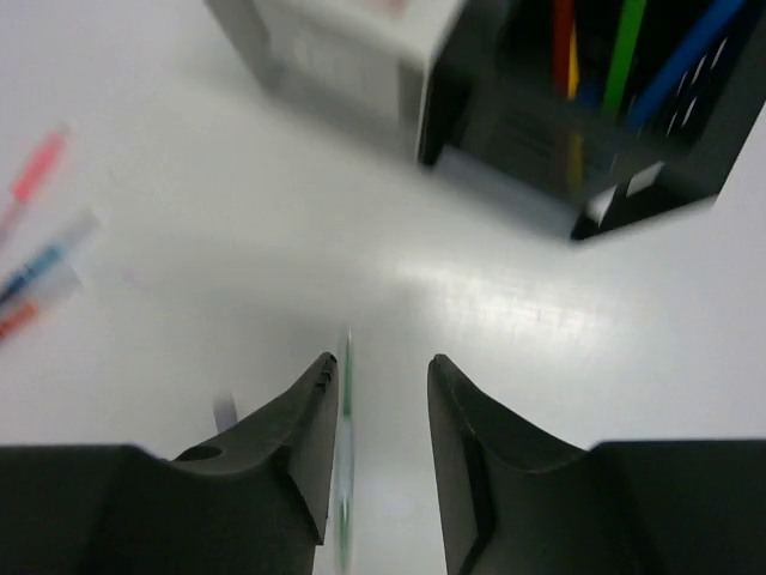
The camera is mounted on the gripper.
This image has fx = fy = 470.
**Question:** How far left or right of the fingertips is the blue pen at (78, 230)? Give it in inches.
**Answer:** left: 7.5

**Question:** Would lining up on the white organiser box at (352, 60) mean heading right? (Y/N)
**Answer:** N

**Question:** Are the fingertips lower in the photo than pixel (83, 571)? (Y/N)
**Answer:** N

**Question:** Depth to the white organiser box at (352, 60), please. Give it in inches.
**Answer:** 8.2

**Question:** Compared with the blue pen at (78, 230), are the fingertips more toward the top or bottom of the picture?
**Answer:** bottom

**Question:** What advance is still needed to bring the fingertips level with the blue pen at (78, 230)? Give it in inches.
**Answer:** 5.6

